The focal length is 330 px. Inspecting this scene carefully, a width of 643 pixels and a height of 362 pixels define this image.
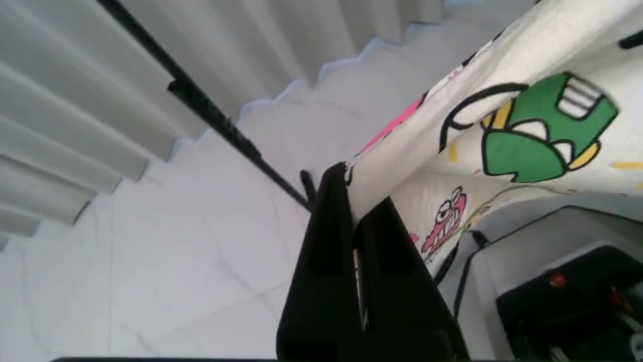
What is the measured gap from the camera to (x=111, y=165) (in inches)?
56.53

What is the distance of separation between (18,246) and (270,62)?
1.558 meters

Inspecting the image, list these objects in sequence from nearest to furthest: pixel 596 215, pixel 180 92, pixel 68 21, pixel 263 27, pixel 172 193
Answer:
1. pixel 180 92
2. pixel 596 215
3. pixel 68 21
4. pixel 263 27
5. pixel 172 193

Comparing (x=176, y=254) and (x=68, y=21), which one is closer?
(x=68, y=21)

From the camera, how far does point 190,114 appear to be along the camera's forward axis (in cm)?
142.5

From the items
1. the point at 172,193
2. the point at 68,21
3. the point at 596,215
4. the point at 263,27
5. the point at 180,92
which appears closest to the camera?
the point at 180,92

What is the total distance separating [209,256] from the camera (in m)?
1.282

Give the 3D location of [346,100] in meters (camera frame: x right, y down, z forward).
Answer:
(0.119, -0.344, 1.379)

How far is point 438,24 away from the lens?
4.493 feet

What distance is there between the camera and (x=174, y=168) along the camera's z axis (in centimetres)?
152.0

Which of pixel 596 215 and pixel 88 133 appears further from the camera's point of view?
pixel 88 133

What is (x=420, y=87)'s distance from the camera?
128.0 cm

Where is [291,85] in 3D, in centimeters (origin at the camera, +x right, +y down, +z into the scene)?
(-11.8, -43.7, 149.6)

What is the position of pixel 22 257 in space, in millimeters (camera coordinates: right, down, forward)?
(-1439, 371, 1590)

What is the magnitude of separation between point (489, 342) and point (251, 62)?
120.9 centimetres

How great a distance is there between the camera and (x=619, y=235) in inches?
26.62

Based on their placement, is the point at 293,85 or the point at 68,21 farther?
the point at 293,85

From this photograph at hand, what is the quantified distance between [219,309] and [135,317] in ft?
1.242

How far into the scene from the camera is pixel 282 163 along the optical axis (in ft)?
4.435

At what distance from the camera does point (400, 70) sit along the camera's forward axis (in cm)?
134.7

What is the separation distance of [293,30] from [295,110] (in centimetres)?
32.5

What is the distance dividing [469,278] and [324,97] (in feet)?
3.120

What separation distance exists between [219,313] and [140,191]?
0.728 meters
